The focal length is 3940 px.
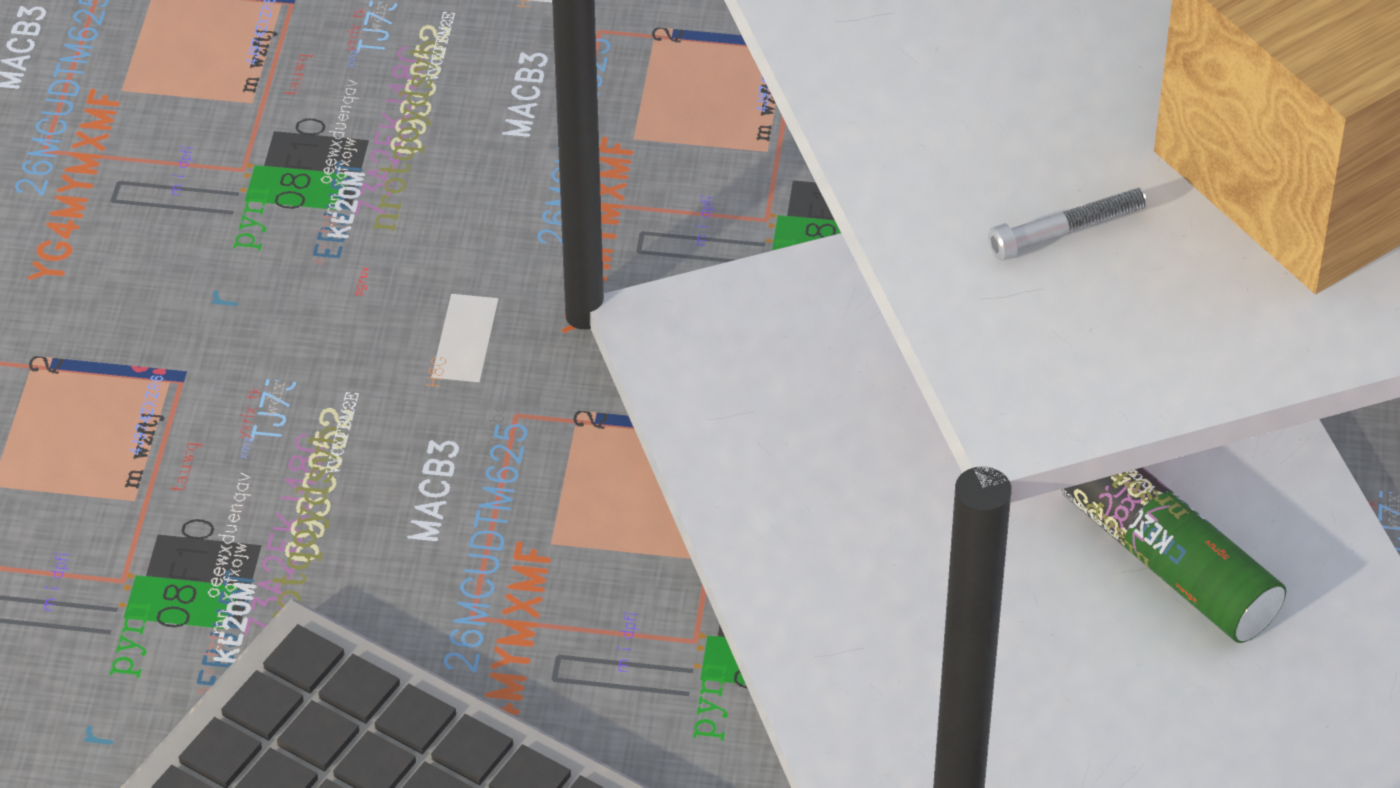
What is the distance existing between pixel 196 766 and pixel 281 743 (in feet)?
0.078

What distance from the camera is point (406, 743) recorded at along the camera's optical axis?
1.074 meters

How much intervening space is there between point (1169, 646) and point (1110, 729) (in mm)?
34

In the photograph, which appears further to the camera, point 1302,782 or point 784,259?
point 784,259

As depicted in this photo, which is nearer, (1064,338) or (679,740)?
(1064,338)

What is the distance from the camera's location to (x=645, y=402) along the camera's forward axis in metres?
1.164

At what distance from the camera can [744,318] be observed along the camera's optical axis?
1.186m

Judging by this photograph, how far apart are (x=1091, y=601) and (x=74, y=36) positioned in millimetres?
394

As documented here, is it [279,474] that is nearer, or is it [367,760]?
[367,760]

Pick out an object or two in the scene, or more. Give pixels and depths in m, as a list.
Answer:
- battery (1183, 550): 1.103 m

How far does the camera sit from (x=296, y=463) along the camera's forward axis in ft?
3.803

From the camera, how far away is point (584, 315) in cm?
118.9

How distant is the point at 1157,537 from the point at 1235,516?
38 mm

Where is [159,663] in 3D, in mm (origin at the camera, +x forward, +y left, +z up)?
(1111, 152, -76)

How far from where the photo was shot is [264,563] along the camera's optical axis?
113.5 cm

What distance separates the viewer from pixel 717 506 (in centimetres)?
113.8

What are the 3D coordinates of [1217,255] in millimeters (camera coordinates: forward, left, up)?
(869, -114, 31)

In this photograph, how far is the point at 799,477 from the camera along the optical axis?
3.758 ft
